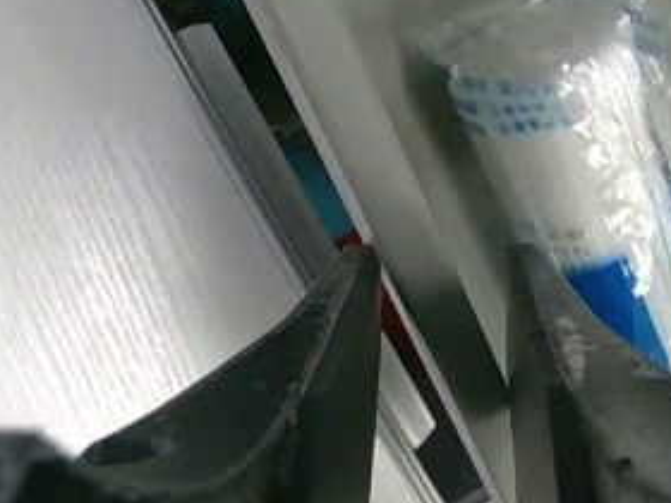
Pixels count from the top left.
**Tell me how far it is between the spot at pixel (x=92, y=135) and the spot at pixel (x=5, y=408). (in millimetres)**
About 93mm, straight-line.

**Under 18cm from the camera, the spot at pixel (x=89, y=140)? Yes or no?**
No

